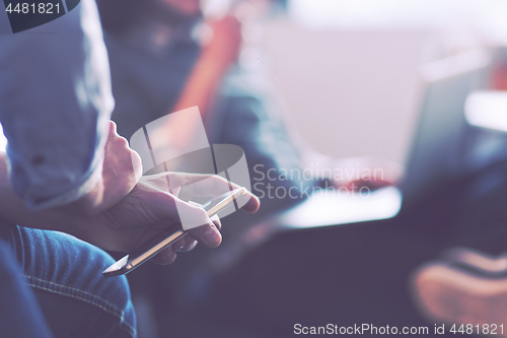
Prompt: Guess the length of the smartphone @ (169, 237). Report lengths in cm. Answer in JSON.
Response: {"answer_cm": 14.0}

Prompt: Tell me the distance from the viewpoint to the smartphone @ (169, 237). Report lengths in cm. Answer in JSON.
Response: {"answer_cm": 46.2}

